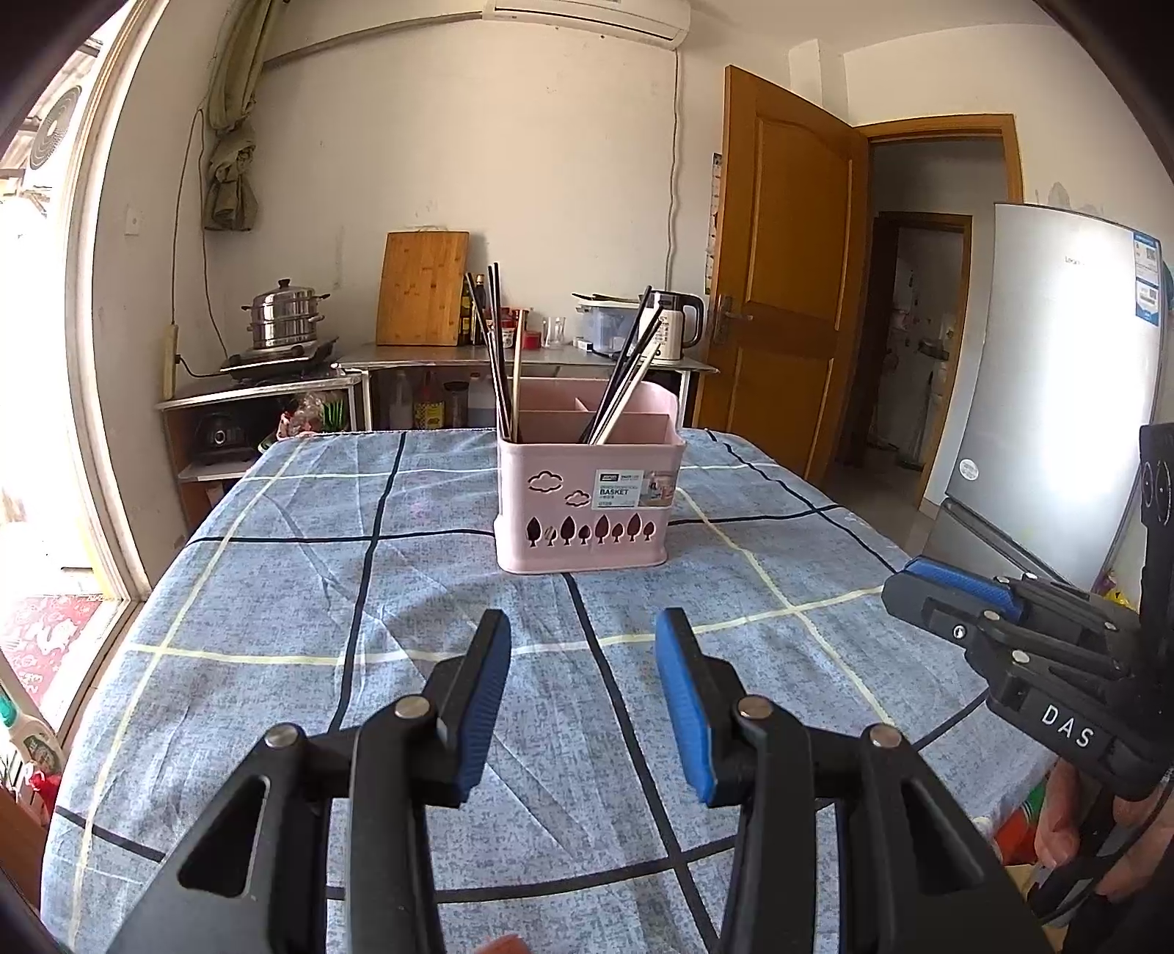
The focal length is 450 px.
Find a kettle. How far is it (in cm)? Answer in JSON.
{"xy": [674, 349], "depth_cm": 134.9}
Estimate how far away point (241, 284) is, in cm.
119.9
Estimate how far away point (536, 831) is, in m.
0.168
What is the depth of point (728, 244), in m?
1.322
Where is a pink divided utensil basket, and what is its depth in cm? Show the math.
Pixel: (577, 508)
Edge pixels: (498, 474), (676, 480)
Apparent span = √((676 - 498)² + (480 - 474)²) = 178 px
Physical span ≈ 13.9 cm
Depth = focal length × physical span / apparent span = 450 × 13.9 / 178 = 35.1 cm
